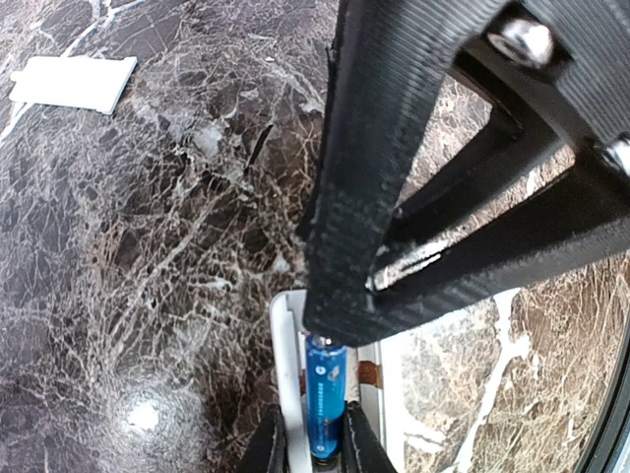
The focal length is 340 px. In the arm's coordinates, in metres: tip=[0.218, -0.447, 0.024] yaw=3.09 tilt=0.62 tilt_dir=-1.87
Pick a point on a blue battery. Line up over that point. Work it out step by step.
Blue battery: at (327, 357)
Spot straight below the gripper: (308, 405)
Gap right in the picture ≈ -0.001 m
Gap up in the picture ≈ 0.023 m
Picture right, in the arm's axes = (cos(yaw), sin(yaw)) = (cos(3.09), sin(3.09)) = (-0.999, 0.052)
Picture up, in the arm's axes = (-sin(yaw), cos(yaw)) = (-0.052, -0.999)
Move = gap right × picture right + gap up × picture up = -0.001 × (-0.999, 0.052) + 0.023 × (-0.052, -0.999) = (0.000, -0.023) m
Target = tip + move = (0.218, -0.447) + (0.000, -0.023) = (0.218, -0.470) m
Length of the move = √(0.000² + (-0.023)²) = 0.023 m
Lined up before moving (within 0.02 m)? 0.023 ≥ 0.02, so no
